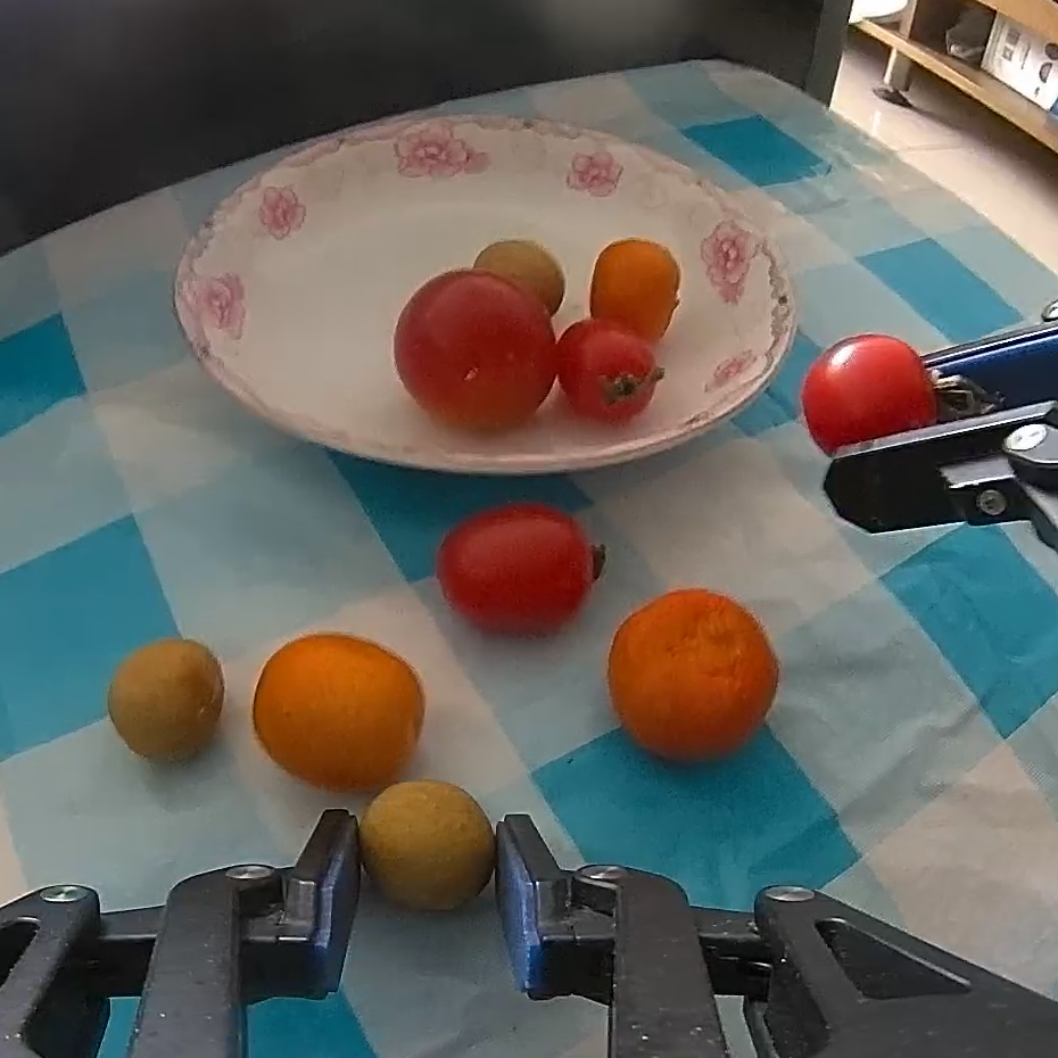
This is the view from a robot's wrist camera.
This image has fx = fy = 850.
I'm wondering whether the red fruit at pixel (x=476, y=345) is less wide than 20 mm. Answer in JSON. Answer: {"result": false}
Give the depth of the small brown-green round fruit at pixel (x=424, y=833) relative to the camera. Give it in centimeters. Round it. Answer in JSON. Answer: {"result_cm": 14}
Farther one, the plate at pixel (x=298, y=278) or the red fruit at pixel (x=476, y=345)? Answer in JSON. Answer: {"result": "plate"}
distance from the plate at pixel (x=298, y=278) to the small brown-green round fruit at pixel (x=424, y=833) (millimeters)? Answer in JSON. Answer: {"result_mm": 197}
